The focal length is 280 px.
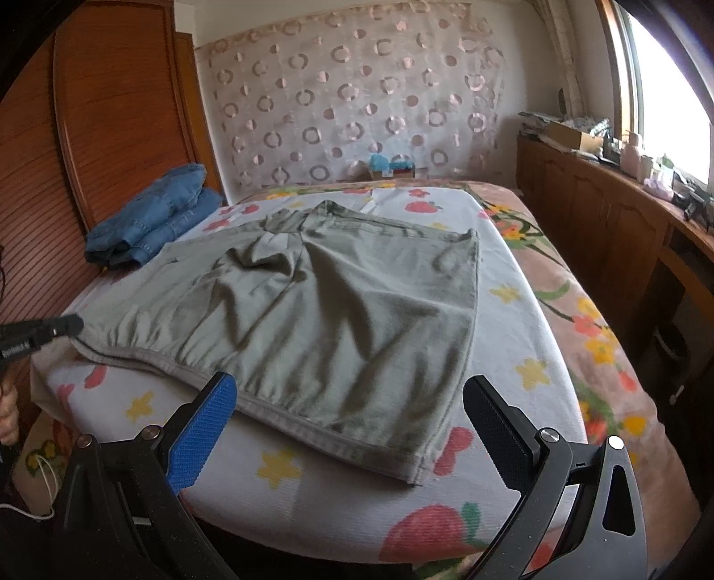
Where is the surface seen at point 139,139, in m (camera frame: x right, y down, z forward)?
(-0.883, -0.656, 0.758)

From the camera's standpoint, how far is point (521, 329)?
6.69 inches

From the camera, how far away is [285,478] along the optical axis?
0.375 feet

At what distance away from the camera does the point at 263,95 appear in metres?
1.626

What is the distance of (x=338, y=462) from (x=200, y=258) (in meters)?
0.317

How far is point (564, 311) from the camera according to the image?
499 millimetres

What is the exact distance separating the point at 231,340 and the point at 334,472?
127mm

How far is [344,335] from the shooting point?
182 millimetres

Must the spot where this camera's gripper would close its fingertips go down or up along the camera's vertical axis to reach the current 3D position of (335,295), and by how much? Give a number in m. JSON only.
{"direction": "up", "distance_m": 0.037}

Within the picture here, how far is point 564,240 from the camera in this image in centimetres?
120.2

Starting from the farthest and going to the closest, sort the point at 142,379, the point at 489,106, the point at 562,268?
the point at 489,106 > the point at 562,268 > the point at 142,379

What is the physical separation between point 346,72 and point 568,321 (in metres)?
2.005

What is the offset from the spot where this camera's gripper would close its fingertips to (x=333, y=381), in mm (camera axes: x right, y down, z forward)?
(-11, 13, 26)

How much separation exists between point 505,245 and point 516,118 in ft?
6.719

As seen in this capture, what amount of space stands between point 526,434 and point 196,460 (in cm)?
10.4

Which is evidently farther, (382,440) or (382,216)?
(382,216)

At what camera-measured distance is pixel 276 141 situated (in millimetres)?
1879

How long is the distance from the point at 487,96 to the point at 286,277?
6.887ft

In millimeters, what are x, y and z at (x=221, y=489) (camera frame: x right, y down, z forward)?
(-68, 103, 107)

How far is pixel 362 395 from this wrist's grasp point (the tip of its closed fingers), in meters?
0.024

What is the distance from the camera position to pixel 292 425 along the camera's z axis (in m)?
0.133

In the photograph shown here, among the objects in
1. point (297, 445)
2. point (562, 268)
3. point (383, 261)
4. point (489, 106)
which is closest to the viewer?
point (297, 445)

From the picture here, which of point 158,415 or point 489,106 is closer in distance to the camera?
point 158,415

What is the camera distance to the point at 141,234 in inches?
13.45

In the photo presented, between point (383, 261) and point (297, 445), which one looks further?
point (383, 261)

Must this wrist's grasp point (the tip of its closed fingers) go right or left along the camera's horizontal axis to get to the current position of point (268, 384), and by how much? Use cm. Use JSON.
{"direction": "left", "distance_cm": 5.1}

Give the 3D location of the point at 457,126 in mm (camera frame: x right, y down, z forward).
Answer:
(777, -1227, 1602)
